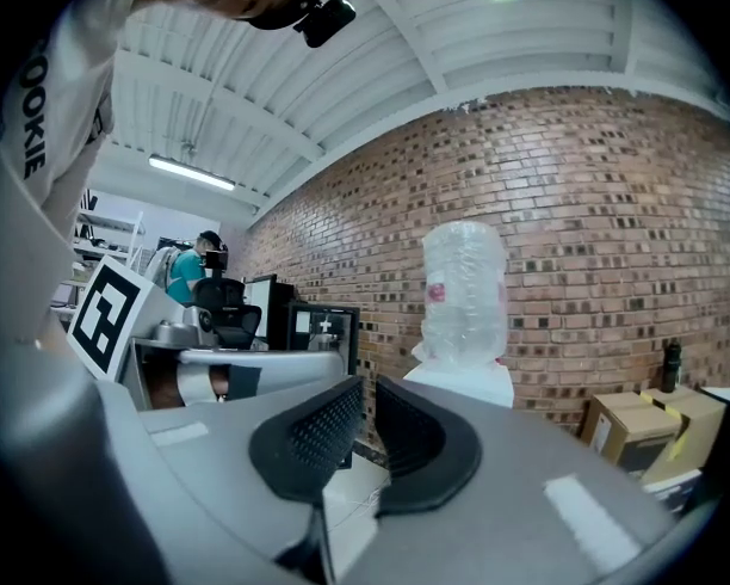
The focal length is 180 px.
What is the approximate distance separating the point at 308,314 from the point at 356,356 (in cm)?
33.5

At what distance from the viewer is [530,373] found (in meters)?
0.546

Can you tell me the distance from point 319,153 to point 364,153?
0.794 m

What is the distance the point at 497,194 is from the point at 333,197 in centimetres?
122.7

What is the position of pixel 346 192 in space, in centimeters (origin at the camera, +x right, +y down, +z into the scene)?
(-15.2, -79.9, 133.7)

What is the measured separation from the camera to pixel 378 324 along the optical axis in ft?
3.381

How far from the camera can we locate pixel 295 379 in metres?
0.096

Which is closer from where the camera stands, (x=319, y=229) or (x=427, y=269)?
(x=427, y=269)

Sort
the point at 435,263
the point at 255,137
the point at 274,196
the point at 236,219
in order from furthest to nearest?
the point at 236,219
the point at 274,196
the point at 255,137
the point at 435,263

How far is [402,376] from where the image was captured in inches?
35.56

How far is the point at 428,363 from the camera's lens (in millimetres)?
510

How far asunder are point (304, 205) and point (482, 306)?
1.849m

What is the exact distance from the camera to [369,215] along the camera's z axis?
1164 mm

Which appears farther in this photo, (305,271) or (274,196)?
(274,196)

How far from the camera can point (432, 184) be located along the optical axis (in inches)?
35.55

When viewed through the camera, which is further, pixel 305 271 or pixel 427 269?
pixel 305 271

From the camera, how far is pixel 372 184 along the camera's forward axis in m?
1.176

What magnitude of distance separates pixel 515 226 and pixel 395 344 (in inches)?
32.84

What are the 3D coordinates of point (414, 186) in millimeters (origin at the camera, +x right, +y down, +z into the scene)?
(295, -636, 971)

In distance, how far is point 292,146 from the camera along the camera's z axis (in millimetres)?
1525

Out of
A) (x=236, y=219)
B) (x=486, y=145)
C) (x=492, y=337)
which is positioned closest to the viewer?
(x=492, y=337)

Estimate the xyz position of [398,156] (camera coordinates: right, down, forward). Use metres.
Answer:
(0.229, -0.936, 1.060)

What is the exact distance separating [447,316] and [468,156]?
3.094 ft
